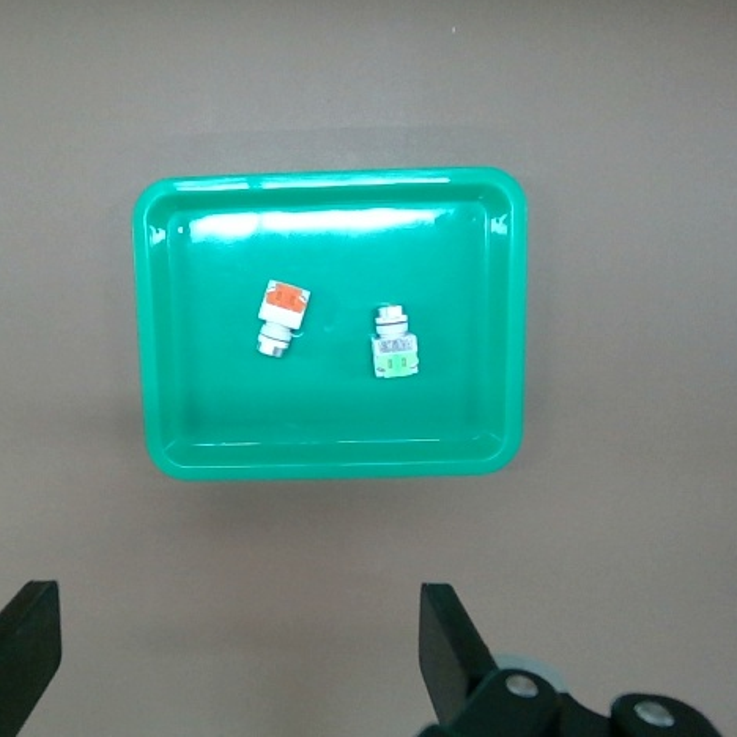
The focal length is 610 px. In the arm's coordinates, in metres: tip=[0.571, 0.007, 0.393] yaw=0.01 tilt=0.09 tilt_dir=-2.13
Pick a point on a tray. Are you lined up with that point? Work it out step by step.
Tray: at (430, 241)
Going straight down, the gripper lands at: (289, 363)
Gap right in the image ≈ 0.127 m
Gap up in the image ≈ 0.107 m
Image right, in the arm's axes = (cos(yaw), sin(yaw)) = (cos(0.01), sin(0.01)) = (1.000, 0.010)
Image up, in the arm's axes = (-sin(yaw), cos(yaw)) = (-0.010, 1.000)
Move = gap right · image right + gap up · image up = 0.127 · (1.000, 0.010) + 0.107 · (-0.010, 1.000) = (0.126, 0.108) m
Goal = tip + move = (0.571, 0.007) + (0.126, 0.108) = (0.697, 0.115) m
Distance to move = √(0.126² + 0.108²) = 0.166 m
Lined up (within 0.02 m)? 0.166 ≥ 0.02, so no
